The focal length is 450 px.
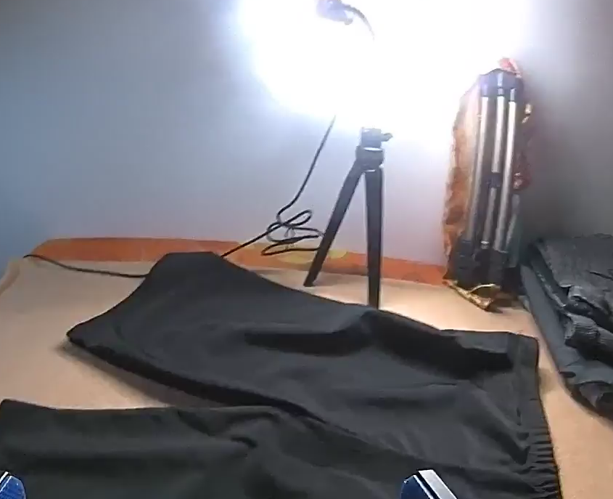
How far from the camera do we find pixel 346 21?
459 mm

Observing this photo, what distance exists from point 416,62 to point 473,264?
253 mm

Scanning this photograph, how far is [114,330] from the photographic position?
37.8 cm

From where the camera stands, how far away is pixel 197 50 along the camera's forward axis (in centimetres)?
50.3

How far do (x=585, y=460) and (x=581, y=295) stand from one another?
17.8 cm

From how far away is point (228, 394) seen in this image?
0.312 meters

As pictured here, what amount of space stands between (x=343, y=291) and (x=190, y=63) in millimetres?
329

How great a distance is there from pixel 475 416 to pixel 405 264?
28.4cm

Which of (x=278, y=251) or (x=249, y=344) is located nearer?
(x=249, y=344)

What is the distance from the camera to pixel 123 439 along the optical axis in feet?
0.876

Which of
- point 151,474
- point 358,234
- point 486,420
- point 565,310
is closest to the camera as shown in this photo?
point 151,474

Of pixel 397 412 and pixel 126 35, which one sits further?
pixel 126 35

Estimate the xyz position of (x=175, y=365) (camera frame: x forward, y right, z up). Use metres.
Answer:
(0.341, -0.105, -0.093)

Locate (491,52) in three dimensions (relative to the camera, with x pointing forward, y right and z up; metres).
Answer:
(0.475, 0.231, 0.245)

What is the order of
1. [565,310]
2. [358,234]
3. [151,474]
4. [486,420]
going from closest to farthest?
[151,474]
[486,420]
[565,310]
[358,234]

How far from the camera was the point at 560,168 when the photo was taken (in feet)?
1.715

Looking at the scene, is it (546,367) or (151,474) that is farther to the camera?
(546,367)

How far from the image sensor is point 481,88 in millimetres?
491

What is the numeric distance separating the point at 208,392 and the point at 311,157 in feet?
1.101

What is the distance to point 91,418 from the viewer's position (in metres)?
0.277

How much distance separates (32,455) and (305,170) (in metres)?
0.441

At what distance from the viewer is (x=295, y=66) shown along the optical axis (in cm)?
50.6

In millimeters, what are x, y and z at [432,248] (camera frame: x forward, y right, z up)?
(589, 169, 6)
